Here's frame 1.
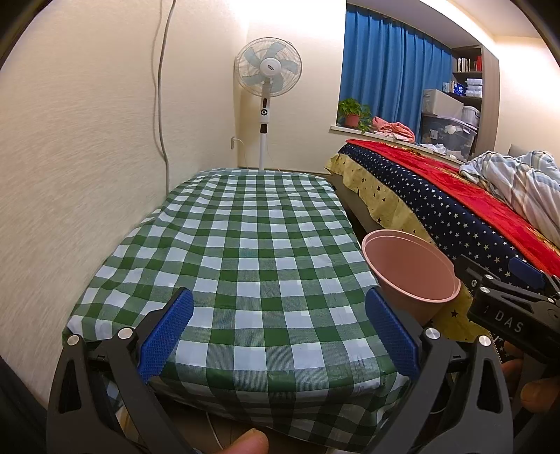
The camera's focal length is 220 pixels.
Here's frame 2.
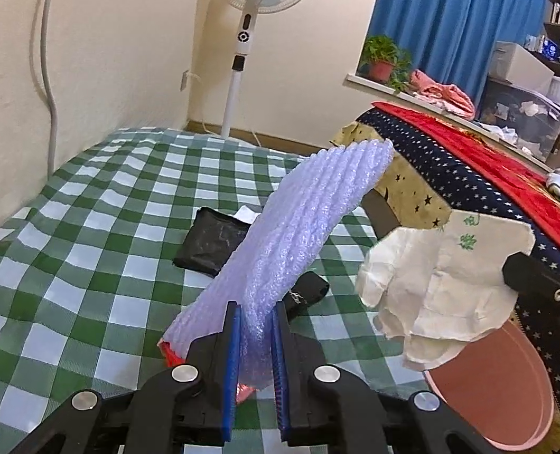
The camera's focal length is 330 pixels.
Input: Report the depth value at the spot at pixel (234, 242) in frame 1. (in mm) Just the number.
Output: 390
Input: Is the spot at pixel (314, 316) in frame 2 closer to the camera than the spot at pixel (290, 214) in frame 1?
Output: Yep.
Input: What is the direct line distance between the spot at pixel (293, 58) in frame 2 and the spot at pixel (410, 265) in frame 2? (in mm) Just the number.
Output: 1518
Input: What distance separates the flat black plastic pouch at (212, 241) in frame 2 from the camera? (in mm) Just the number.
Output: 328
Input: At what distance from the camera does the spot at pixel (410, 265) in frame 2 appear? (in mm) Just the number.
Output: 188
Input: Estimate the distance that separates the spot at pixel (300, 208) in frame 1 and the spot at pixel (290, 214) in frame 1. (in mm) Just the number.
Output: 48
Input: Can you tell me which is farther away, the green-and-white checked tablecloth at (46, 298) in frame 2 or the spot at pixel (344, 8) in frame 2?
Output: spot at pixel (344, 8) in frame 2
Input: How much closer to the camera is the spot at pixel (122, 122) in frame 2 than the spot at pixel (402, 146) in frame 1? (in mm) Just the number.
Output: 1010
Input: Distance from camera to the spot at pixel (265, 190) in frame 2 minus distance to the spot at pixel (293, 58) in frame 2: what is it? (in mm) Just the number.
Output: -931
